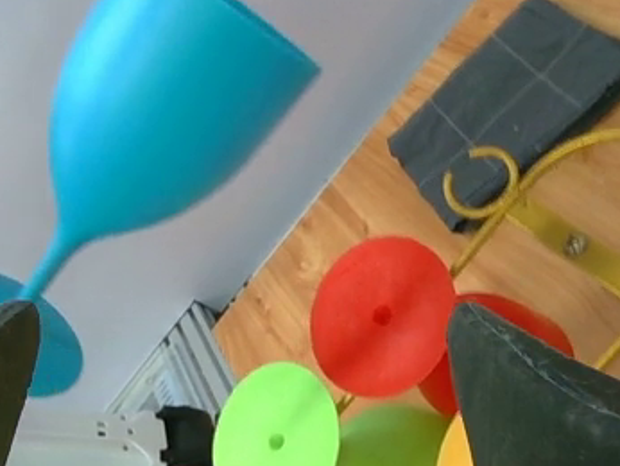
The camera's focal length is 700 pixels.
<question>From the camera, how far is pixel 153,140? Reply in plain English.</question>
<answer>Looking through the camera, pixel 153,140 is about 9.0 in away.</answer>
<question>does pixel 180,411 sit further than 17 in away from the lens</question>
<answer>Yes</answer>
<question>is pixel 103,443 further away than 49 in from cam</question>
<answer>No</answer>
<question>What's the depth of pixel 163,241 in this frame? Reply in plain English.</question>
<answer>The camera's distance to pixel 163,241 comes out to 37.6 in.</answer>
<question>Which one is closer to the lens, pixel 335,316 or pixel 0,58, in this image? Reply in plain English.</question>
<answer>In the comparison between pixel 335,316 and pixel 0,58, the closer to the camera is pixel 335,316.</answer>
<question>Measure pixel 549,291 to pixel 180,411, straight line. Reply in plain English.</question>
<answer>A straight line from pixel 549,291 to pixel 180,411 would be 15.3 in long.</answer>
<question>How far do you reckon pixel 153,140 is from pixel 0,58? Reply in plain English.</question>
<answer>A straight line from pixel 153,140 to pixel 0,58 would be 24.3 in long.</answer>
